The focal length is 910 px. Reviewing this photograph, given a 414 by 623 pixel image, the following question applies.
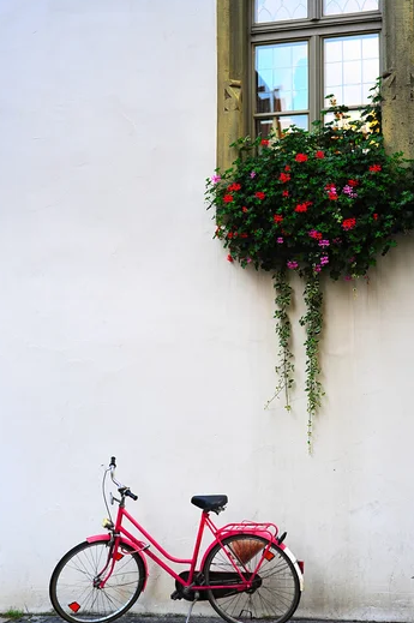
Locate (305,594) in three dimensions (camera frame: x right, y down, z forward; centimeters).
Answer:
(75, 217, 698)

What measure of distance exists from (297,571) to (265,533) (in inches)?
14.4

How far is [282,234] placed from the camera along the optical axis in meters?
6.89

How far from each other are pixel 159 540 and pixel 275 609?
1.08m

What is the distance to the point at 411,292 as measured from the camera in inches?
274

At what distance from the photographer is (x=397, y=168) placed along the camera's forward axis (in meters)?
6.82

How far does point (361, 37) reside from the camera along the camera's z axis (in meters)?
7.48

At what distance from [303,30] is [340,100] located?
71cm

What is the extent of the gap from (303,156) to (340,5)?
5.21ft

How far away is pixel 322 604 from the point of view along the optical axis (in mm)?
6937

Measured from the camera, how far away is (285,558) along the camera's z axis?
661 centimetres

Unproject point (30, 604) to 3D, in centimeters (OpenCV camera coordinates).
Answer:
(-144, 240, 746)

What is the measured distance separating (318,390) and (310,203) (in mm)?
1459

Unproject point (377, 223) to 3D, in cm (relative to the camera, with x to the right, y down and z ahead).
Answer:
(126, -65, 670)

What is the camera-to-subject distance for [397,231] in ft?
22.4

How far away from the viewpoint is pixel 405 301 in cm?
698

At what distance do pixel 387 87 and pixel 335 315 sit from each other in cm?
183

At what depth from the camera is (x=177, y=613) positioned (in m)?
7.18
